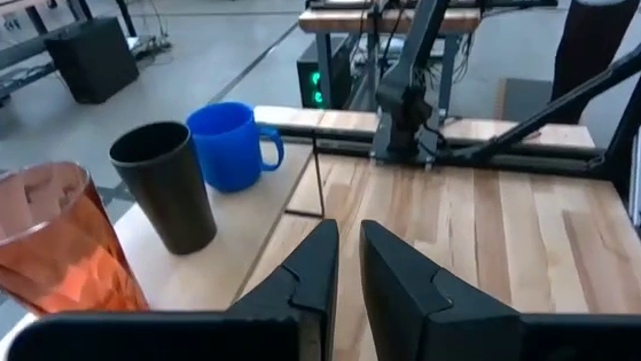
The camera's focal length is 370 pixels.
Operator: How far away does the spot at (15, 126) sit from the point where this was shot?
Robot: 3.19 m
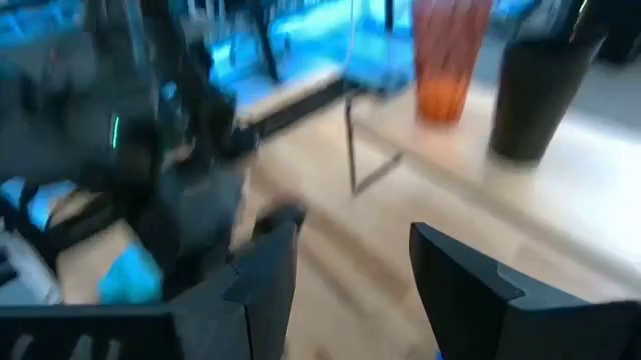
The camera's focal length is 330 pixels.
Operator: How far away does the spot at (441, 49) sit from the point where this was shot?
Robot: 0.37 m
